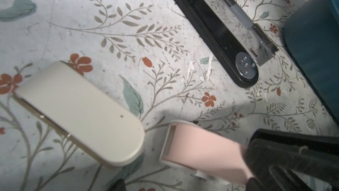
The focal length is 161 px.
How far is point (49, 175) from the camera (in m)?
0.089
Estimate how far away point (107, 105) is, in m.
0.077
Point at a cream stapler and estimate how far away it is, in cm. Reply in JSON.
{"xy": [80, 113], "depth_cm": 7.2}
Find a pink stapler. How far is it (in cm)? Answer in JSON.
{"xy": [199, 153], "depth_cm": 9.5}
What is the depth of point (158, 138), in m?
0.119
